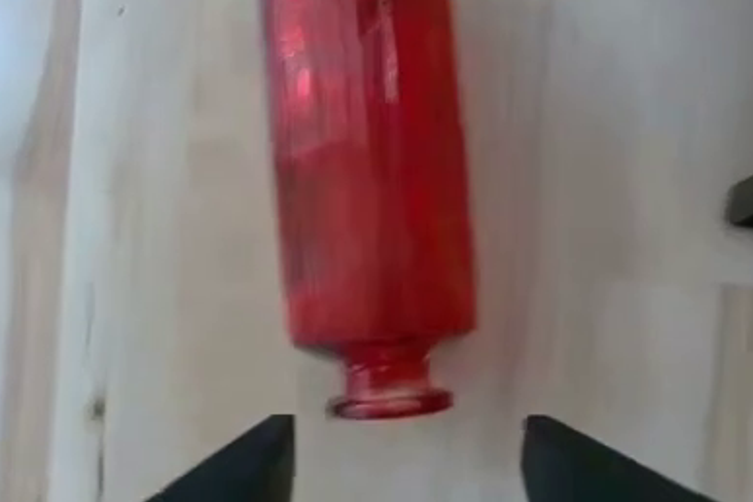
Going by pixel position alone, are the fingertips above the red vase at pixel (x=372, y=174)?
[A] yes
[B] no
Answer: B
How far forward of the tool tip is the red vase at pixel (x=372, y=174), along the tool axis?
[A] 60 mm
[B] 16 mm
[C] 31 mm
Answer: A
